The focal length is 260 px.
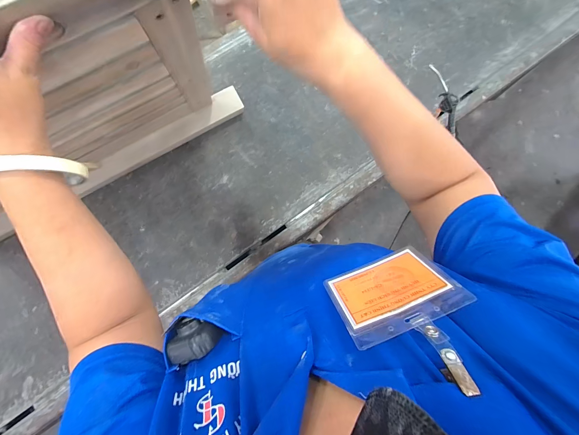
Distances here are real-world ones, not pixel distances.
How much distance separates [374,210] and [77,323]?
1.340 meters

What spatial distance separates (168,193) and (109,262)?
538 mm

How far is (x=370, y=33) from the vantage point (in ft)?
3.079

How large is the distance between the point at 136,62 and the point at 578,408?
55.0 centimetres

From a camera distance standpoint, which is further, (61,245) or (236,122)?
(236,122)

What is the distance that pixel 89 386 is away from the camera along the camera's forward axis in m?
0.251

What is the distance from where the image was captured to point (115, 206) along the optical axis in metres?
0.816

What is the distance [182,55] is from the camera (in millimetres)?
419

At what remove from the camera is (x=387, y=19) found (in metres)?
0.988

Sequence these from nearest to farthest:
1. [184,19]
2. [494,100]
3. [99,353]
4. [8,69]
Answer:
1. [8,69]
2. [99,353]
3. [184,19]
4. [494,100]

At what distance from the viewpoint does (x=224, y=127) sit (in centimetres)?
85.2

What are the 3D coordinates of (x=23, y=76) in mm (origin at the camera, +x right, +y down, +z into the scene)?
(-226, -119, 224)

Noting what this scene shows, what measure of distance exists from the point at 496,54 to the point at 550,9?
284 millimetres

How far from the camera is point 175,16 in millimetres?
319

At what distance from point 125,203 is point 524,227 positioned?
3.016 ft

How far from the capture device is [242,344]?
24.4cm

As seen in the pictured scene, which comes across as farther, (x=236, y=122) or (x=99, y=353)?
(x=236, y=122)

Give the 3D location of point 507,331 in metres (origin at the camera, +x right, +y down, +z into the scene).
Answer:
(0.153, 0.080, 0.185)

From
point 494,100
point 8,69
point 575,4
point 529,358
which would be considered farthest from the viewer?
point 494,100

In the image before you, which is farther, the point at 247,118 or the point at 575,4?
the point at 575,4

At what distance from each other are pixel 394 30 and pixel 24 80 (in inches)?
45.46

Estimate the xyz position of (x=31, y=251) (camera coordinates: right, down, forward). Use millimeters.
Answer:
(-262, 34, 267)

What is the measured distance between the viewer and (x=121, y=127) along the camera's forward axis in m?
0.591
